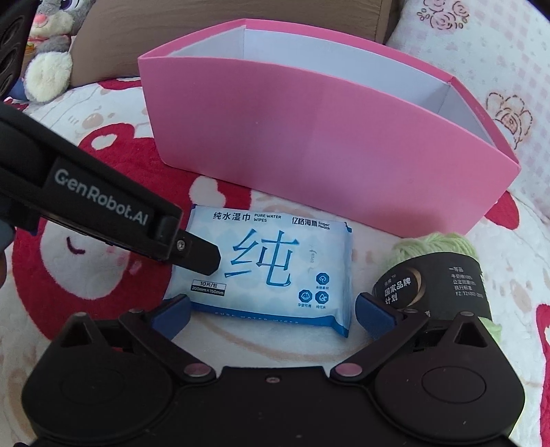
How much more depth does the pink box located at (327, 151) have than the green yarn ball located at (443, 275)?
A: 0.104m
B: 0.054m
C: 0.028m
B: 0.054m
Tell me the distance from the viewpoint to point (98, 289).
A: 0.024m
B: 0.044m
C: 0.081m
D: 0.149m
D: 0.149m
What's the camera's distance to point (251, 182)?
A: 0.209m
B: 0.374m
A: 0.209m
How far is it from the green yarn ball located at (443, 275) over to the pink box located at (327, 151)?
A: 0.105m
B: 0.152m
A: 0.105m
